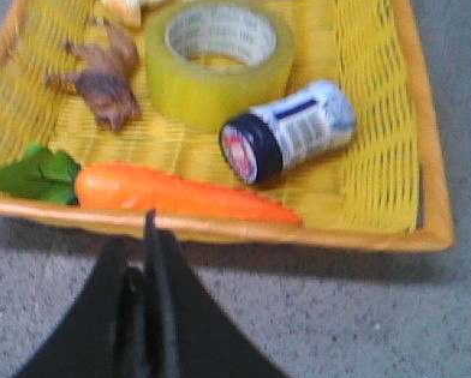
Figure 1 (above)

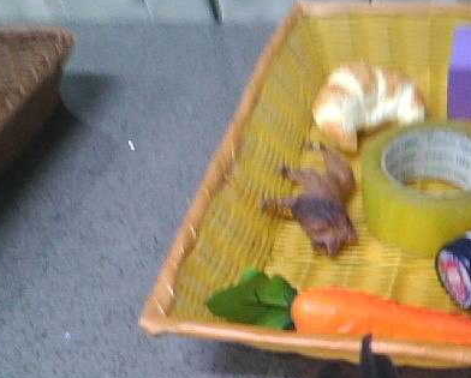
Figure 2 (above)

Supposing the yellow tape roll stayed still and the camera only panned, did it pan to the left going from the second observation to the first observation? no
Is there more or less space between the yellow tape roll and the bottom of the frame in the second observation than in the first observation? less
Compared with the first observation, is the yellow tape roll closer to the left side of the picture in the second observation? no
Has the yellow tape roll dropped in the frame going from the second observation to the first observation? no
